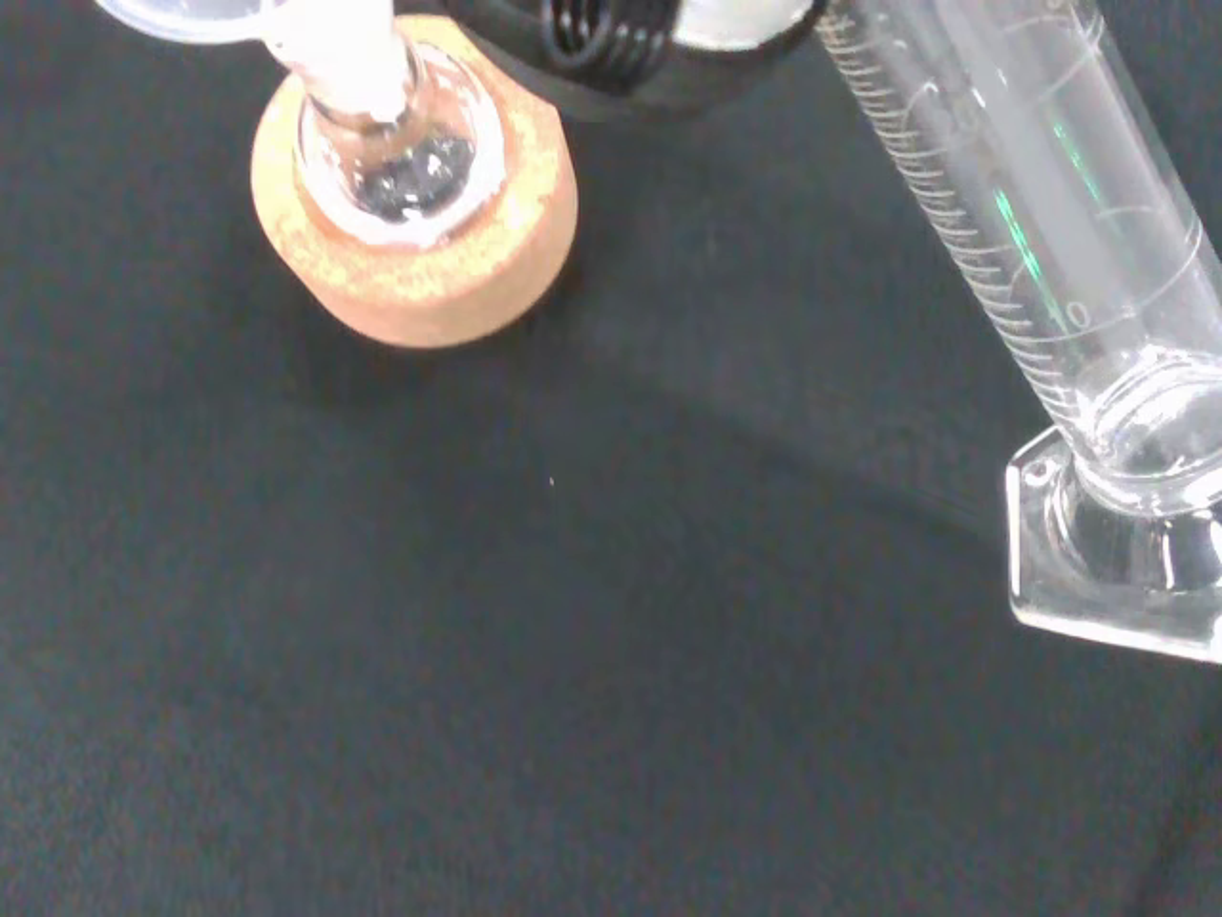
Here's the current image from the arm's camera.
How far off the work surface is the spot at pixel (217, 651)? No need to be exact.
0 mm.
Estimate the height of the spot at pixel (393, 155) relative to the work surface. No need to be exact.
45 mm.
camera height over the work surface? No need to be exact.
285 mm.
